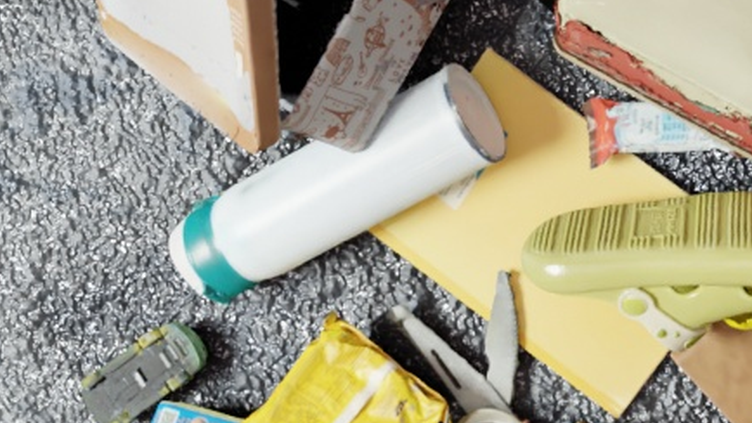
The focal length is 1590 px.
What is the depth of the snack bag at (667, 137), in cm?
97.8
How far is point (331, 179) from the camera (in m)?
0.966
